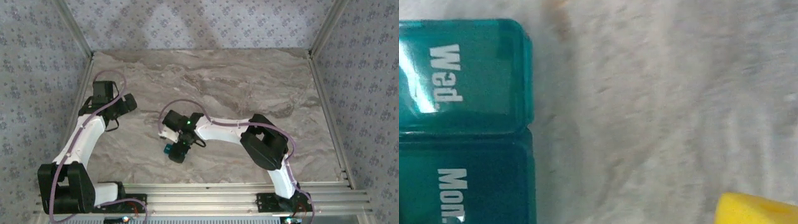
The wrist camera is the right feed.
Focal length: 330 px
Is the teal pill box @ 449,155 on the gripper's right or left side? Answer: left
